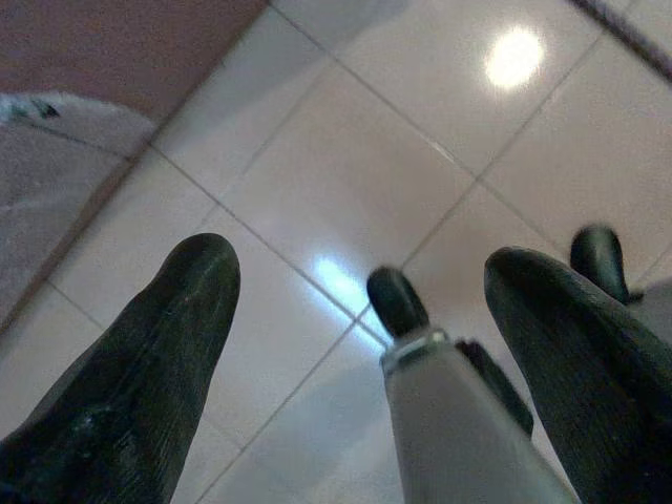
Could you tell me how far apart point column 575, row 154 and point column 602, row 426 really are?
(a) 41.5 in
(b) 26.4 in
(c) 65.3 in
(b)
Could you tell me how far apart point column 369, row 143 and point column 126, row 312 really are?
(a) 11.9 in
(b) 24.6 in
(b)
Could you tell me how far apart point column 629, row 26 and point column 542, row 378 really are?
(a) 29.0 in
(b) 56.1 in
(a)
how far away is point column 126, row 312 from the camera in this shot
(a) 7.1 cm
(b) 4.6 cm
(a)
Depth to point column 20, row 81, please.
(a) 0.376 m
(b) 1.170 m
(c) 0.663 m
(a)
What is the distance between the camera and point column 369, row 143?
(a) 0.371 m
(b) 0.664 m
(b)
